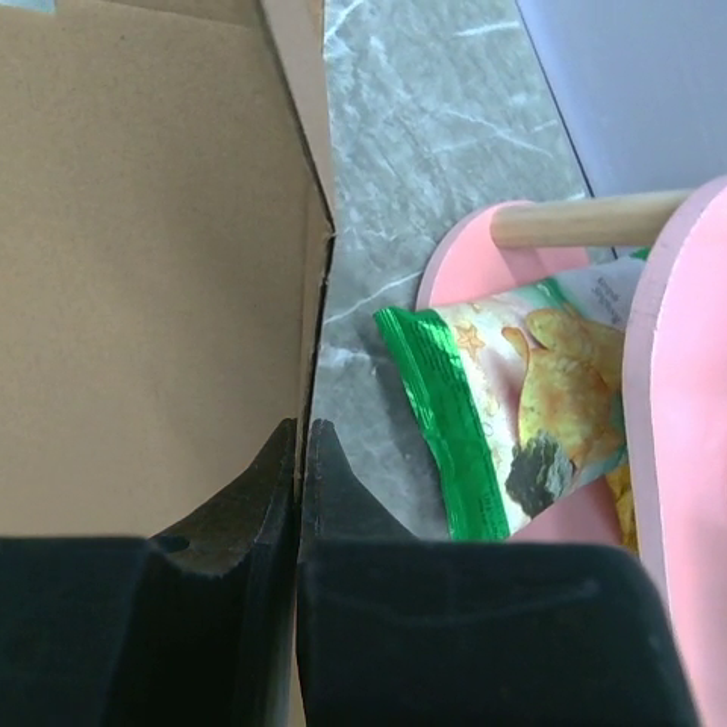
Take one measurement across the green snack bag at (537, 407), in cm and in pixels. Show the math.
Actual size ≈ 13.9 cm
Endpoints: (512, 291), (558, 498)
Size in pixels = √((558 - 512)² + (498 - 291)²) = 212 px
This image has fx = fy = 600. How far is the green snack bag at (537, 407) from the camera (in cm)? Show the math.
Distance = focal length · actual size / size in pixels = 600 · 13.9 / 212 = 39.3 cm
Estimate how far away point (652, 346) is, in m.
0.269
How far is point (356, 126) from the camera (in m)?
0.395
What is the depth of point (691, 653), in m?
0.328
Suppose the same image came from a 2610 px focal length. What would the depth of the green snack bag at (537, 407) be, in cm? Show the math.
Distance = focal length · actual size / size in pixels = 2610 · 13.9 / 212 = 171.1 cm
